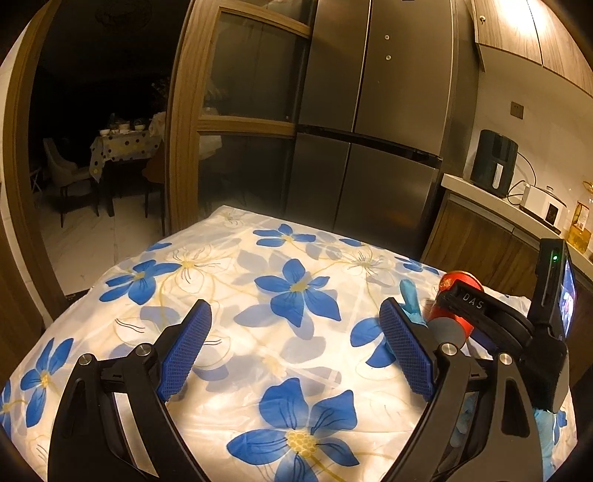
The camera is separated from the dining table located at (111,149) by 52.6 inches.
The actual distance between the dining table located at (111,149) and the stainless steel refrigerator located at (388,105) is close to 78.9 inches.
